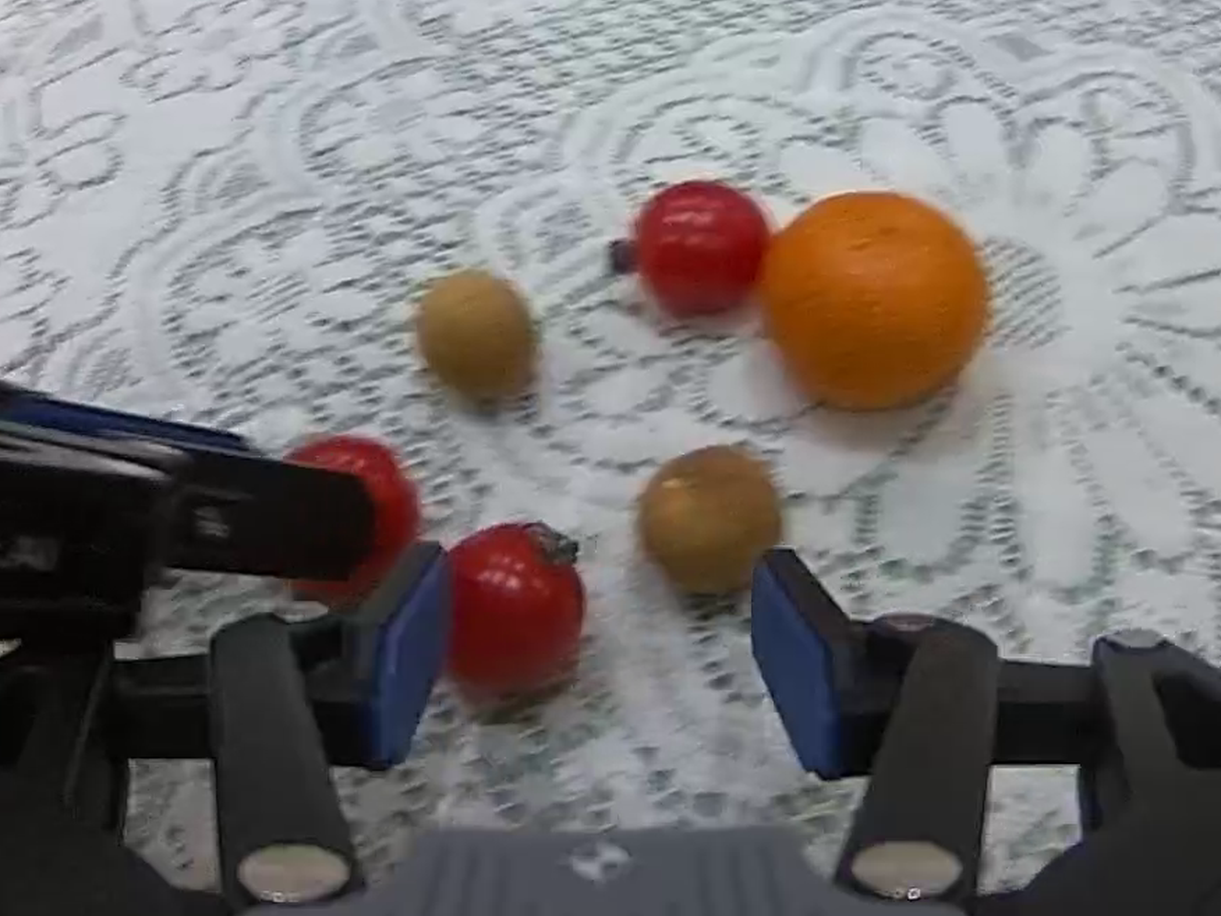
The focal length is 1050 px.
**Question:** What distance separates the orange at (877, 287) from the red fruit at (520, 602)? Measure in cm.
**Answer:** That's roughly 9.1 cm.

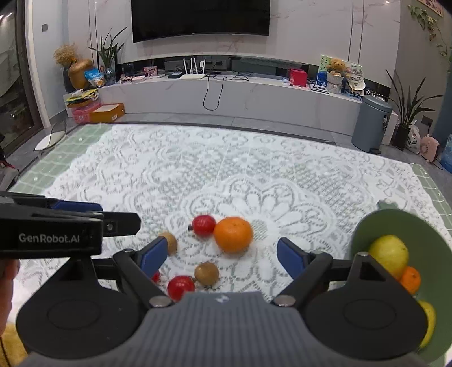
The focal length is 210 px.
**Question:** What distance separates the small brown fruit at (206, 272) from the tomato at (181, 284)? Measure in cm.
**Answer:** That's roughly 3.1 cm.

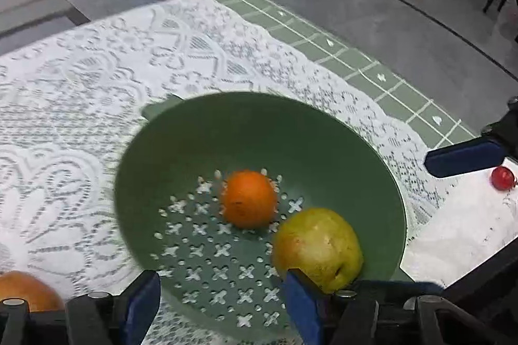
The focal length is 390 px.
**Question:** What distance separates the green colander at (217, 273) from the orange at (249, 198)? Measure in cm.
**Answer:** That's roughly 6.4 cm.

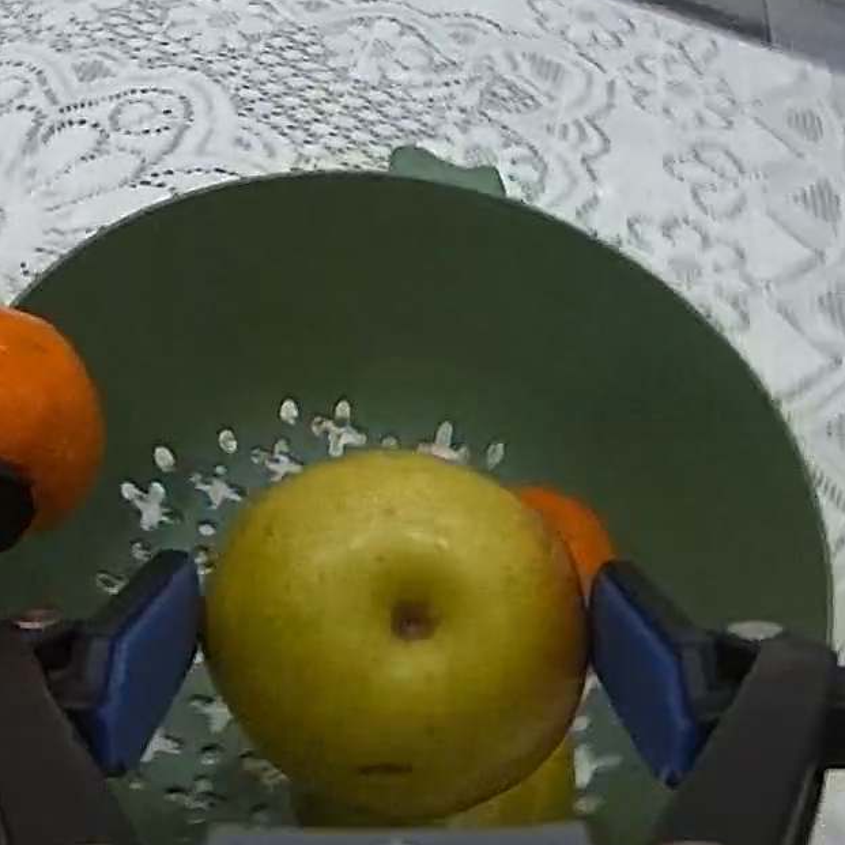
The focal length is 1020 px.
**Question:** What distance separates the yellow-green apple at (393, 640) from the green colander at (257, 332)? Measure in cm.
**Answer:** That's roughly 17.3 cm.

